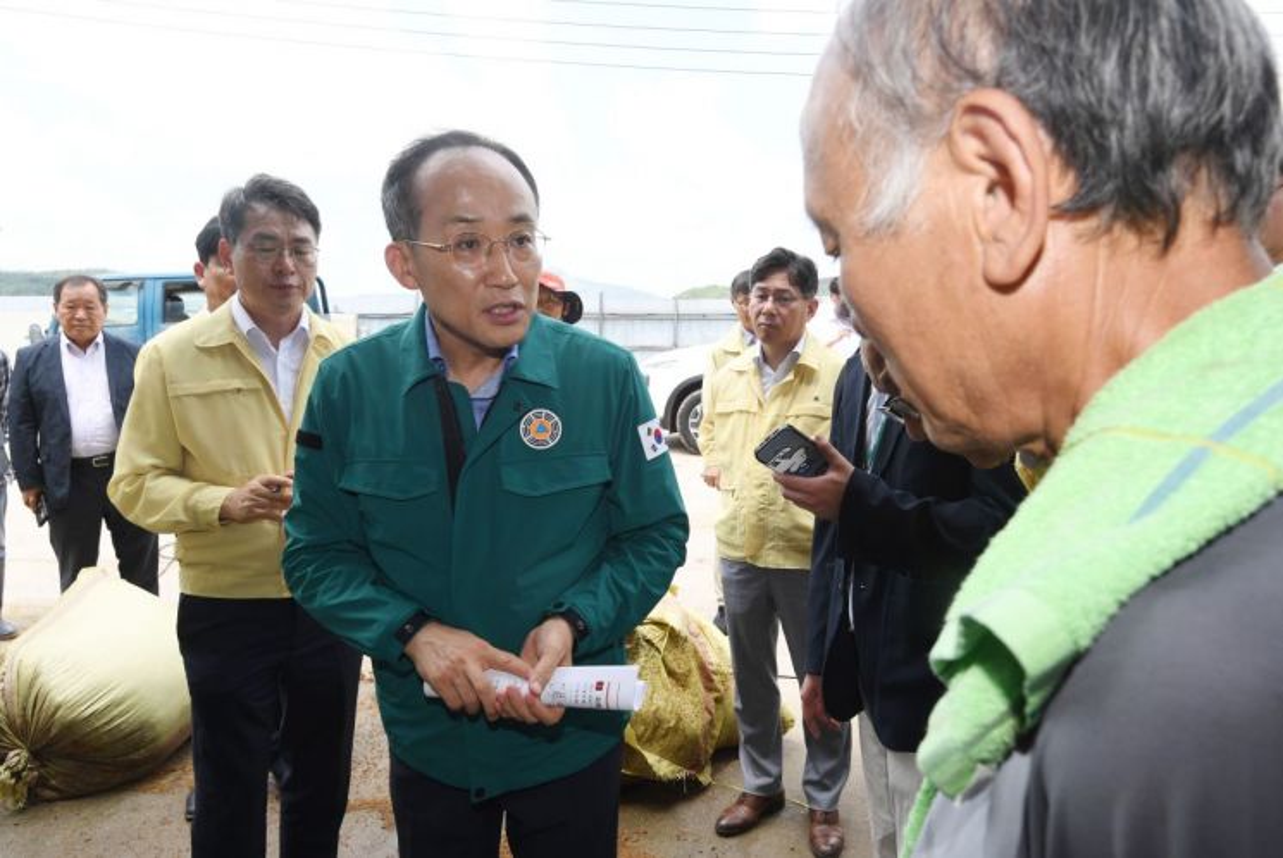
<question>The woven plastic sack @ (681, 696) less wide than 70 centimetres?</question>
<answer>yes</answer>
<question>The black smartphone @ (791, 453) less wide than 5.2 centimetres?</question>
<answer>no</answer>
